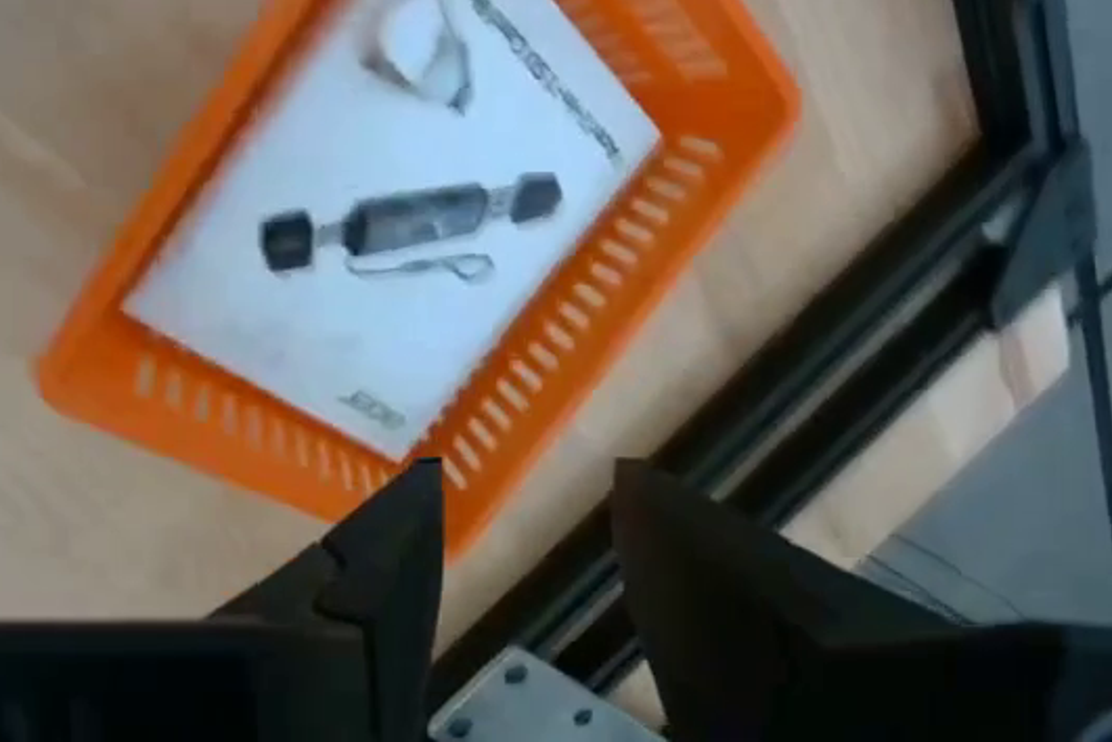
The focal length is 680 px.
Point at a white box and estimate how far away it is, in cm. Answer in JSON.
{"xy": [363, 346], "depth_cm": 21.0}
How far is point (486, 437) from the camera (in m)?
0.215
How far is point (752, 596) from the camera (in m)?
0.064
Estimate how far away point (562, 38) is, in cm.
19.3
